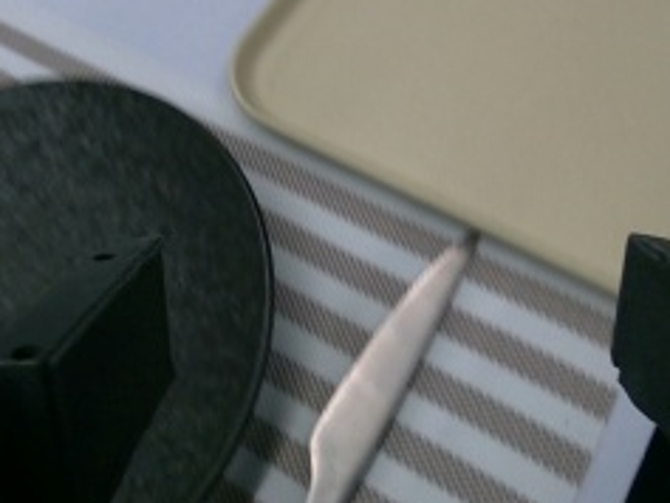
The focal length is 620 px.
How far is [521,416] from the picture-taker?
0.21m

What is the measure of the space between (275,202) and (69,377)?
0.608 feet

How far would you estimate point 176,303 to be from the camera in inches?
9.12

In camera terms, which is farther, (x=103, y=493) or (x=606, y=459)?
(x=606, y=459)

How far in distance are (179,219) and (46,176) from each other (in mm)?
66

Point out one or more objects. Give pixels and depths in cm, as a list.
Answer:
- knife (368, 397): 21.5 cm

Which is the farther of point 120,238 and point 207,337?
point 120,238

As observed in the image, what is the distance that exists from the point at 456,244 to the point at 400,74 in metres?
0.08

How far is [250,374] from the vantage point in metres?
0.21

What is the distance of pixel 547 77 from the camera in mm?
249

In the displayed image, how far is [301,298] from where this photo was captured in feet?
0.77

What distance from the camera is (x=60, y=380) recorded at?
6.7 centimetres

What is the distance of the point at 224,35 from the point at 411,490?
216mm

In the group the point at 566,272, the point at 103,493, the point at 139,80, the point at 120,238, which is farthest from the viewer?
the point at 139,80

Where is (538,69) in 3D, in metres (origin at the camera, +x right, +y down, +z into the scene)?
(0.085, -0.076, 0.251)

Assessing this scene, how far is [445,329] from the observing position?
22.1 cm

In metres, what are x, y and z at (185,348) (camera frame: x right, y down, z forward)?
(-0.054, 0.035, 0.223)

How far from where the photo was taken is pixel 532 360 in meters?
0.21
